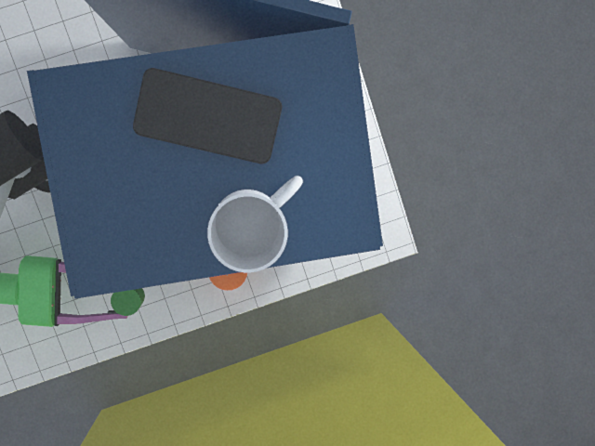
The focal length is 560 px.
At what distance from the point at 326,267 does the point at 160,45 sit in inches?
20.59

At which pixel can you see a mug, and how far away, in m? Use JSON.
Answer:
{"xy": [250, 228], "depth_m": 0.608}

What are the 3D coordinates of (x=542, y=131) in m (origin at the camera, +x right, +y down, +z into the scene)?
(0.844, -0.316, 1.973)

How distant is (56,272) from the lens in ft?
3.224

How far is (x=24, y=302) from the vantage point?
0.971m

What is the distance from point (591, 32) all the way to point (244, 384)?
5.422 feet

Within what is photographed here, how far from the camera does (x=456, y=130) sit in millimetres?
1944

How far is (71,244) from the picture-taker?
0.596 meters

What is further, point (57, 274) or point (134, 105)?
point (57, 274)

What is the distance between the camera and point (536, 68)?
1.949 m

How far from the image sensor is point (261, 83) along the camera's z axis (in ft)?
1.961

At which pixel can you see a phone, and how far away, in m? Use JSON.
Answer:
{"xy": [206, 115], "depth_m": 0.588}

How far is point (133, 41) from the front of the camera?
3.219ft

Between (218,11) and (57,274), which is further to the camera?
(57,274)

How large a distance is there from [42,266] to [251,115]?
0.575 m

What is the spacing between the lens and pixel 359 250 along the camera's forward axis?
62.5 centimetres

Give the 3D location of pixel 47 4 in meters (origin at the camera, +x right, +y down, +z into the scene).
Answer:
(-0.468, -0.410, 1.041)

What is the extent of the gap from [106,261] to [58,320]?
1.551 feet

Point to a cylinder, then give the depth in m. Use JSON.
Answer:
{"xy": [127, 301], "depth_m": 0.987}
